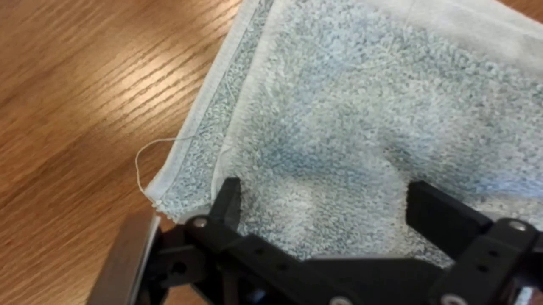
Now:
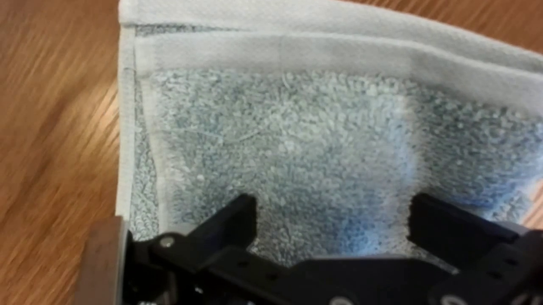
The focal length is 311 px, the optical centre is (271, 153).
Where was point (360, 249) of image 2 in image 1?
hidden
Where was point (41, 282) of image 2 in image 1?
out of view
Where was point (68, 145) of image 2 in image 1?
[39, 85]
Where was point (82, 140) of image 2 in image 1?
[52, 85]
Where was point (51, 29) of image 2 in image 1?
out of view
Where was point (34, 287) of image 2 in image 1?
out of view
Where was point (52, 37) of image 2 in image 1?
out of view
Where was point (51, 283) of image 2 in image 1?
out of view
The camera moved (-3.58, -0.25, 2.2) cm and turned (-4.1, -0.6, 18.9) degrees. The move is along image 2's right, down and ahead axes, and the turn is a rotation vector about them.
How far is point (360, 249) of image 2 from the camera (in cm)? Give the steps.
Same point in image 1: hidden, so can't triangulate
Depth ≈ 15.4 cm
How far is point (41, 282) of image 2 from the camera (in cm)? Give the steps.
Same point in image 1: out of view, so can't triangulate
Depth ≈ 15.9 cm
